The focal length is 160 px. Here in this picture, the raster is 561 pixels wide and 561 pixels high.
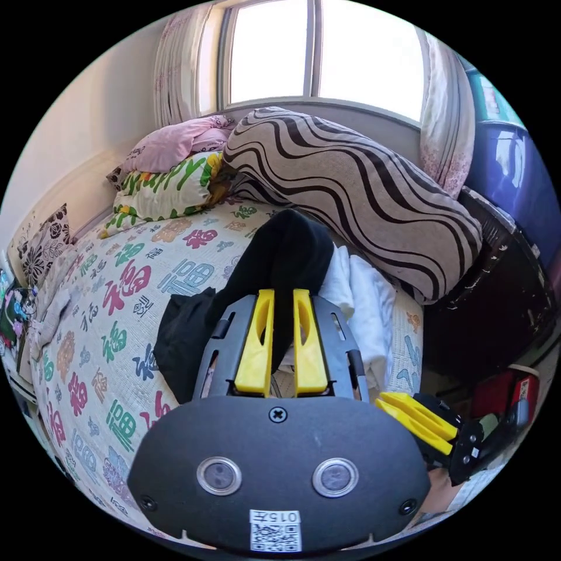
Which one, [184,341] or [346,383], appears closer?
[346,383]

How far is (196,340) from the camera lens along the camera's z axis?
0.734 ft

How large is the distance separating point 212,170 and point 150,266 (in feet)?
1.553

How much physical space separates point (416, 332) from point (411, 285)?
124 millimetres

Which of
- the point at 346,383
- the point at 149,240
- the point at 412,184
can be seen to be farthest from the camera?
the point at 149,240

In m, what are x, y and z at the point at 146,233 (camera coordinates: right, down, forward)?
(-0.600, -0.230, 0.550)

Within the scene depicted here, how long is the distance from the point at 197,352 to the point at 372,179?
519 millimetres

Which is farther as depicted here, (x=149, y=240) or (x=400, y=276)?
(x=149, y=240)

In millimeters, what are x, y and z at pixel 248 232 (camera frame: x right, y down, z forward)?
(-115, -179, 530)

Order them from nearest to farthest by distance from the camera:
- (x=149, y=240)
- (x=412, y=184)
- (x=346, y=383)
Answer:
(x=346, y=383) < (x=412, y=184) < (x=149, y=240)

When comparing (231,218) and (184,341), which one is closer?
(184,341)

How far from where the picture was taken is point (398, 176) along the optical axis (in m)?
0.300

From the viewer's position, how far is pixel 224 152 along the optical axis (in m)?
0.537

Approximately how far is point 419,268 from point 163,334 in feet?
1.905

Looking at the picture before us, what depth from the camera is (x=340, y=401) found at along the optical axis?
4.9cm

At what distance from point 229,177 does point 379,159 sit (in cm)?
66.8

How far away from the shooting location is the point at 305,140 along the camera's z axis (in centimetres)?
36.7

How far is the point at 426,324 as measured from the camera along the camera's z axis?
13.48 inches

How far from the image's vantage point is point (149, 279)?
1.253 ft

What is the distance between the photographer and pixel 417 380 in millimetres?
247

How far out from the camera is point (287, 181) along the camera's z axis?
0.430m

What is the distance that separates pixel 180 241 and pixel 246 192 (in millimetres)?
399

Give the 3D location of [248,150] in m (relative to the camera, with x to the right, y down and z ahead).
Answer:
(-0.122, -0.483, 0.460)
